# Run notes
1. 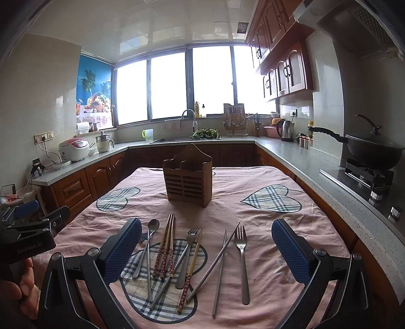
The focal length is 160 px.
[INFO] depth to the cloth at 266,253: 271 mm
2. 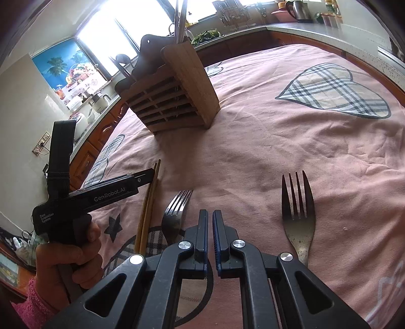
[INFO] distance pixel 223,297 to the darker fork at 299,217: 87 mm
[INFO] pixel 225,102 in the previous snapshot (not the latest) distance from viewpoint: 2099 mm
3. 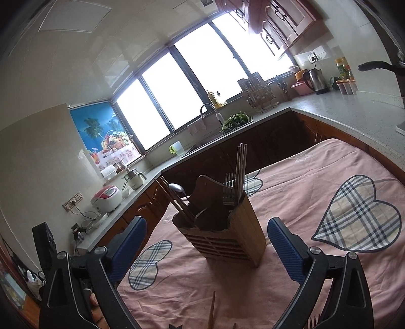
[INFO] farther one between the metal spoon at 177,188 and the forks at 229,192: the metal spoon
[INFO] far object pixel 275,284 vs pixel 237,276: pixel 237,276
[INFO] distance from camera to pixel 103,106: 1977 mm
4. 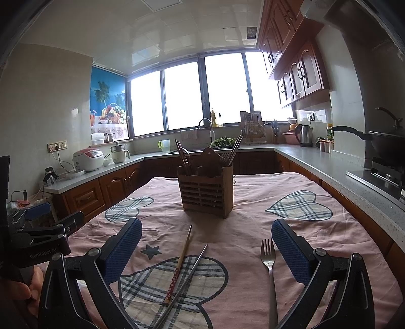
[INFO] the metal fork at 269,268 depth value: 213 mm
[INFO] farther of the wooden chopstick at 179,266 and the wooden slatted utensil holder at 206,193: the wooden slatted utensil holder
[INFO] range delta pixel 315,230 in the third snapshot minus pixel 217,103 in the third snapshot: -1479 mm
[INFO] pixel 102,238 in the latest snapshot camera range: 324 mm
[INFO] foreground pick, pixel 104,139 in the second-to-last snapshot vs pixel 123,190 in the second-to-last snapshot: pixel 123,190 in the second-to-last snapshot
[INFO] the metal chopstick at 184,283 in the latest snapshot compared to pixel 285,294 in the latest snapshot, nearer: pixel 285,294 in the latest snapshot
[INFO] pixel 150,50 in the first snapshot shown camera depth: 1809 mm
